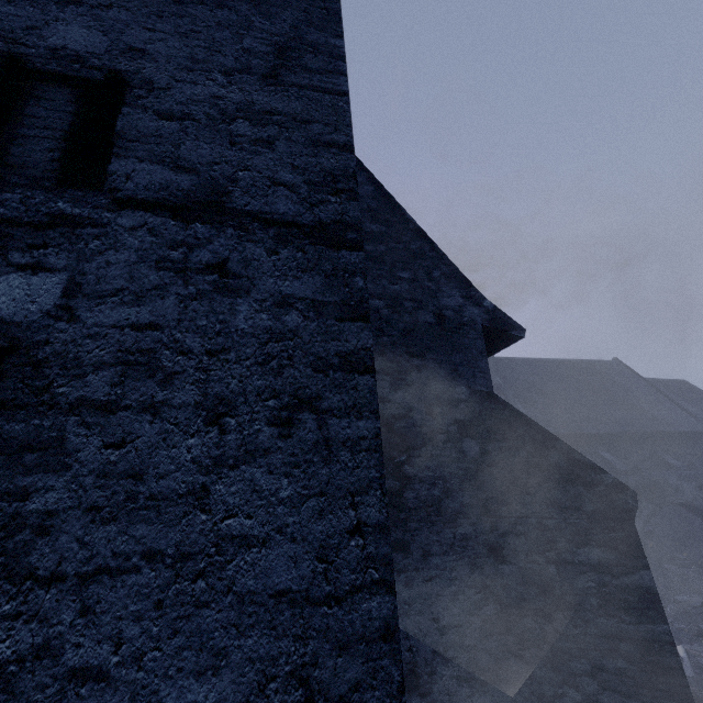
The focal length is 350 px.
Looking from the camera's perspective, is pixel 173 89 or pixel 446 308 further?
pixel 446 308

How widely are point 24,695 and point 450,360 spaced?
4.38m

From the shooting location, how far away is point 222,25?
7.72 ft

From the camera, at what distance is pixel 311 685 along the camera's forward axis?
1.26 m

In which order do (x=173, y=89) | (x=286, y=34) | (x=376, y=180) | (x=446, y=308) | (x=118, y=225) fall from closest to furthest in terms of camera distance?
(x=118, y=225) → (x=173, y=89) → (x=286, y=34) → (x=446, y=308) → (x=376, y=180)

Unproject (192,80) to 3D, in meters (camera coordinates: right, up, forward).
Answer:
(-0.96, 1.64, 2.12)

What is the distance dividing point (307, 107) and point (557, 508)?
14.3 ft

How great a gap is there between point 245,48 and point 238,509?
2.80m

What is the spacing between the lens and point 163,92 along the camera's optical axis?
2.04 meters

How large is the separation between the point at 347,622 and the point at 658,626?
368cm

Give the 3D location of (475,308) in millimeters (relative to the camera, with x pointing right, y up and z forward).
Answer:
(1780, 625, 5062)

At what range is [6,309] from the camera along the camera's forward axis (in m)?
1.46

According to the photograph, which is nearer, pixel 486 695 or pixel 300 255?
pixel 300 255

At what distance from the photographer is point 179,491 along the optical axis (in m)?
1.38

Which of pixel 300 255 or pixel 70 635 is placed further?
pixel 300 255

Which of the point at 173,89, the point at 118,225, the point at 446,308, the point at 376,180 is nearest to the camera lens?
the point at 118,225

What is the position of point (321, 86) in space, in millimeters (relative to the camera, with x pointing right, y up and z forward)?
(-203, 1786, 2367)

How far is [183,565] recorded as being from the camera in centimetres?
130

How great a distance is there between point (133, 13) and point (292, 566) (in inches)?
129

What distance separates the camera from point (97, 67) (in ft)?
6.55

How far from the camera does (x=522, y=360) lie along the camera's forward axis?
86.4 ft

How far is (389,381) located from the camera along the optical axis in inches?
173

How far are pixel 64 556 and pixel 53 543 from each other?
0.06 meters
